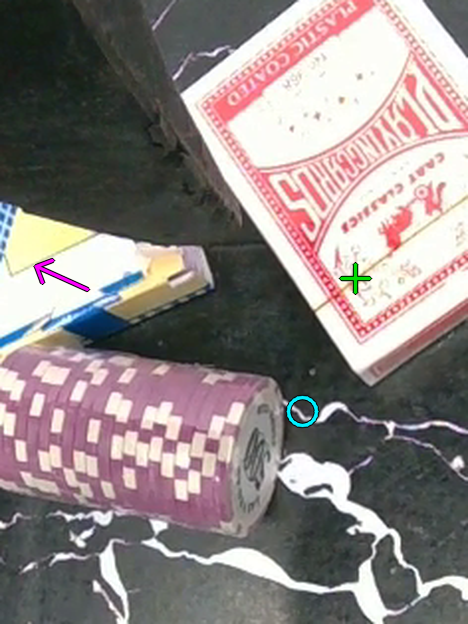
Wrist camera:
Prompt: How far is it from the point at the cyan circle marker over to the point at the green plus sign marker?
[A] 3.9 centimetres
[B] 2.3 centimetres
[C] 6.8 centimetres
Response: A

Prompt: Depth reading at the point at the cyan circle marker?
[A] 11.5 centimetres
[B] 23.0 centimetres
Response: B

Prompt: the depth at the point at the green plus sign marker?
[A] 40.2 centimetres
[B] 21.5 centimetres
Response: B

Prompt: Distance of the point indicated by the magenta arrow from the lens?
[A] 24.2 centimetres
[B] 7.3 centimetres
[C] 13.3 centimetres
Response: A

